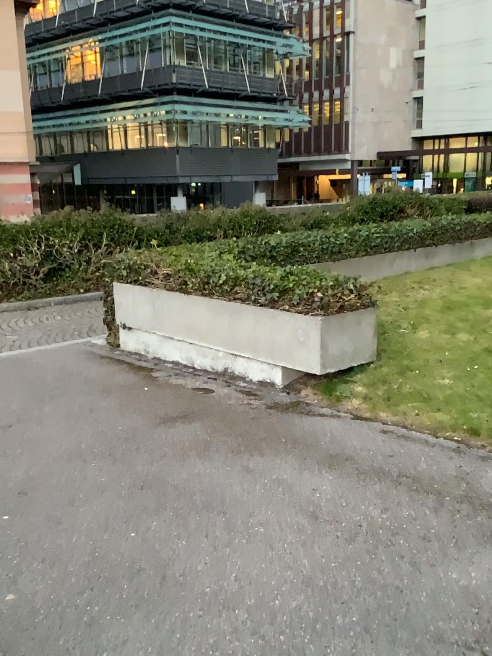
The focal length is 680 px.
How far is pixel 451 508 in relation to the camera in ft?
9.99

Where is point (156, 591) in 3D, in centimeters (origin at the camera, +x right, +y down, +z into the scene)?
(-33, 97, 250)

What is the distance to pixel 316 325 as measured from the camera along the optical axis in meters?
4.95

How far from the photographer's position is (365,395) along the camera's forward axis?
15.3 ft

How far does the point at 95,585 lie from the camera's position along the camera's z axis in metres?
2.55

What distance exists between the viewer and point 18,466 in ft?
12.3

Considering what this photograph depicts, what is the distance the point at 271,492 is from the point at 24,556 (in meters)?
1.16

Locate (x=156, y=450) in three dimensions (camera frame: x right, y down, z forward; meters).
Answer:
(-0.51, 0.70, 3.90)

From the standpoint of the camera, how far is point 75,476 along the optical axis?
3.59m

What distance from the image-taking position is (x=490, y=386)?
4.50 metres

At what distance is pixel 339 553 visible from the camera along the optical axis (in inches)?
107

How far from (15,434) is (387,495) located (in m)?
2.38

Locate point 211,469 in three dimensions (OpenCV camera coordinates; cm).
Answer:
(-18, 75, 359)

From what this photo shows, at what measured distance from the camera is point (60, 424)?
14.5 ft
